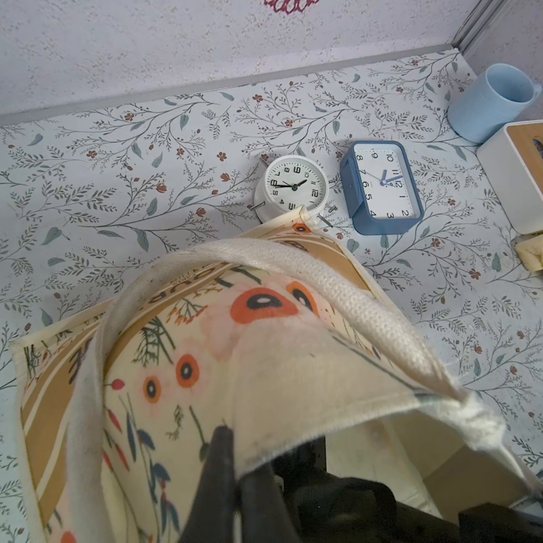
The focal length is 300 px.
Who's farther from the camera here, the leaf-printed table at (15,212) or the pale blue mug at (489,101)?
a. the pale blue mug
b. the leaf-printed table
a.
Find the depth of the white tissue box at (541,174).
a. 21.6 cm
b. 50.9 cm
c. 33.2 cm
b.
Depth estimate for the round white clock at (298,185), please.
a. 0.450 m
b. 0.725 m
a.
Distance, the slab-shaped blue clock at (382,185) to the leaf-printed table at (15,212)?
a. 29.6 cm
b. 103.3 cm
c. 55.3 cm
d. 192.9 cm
c.
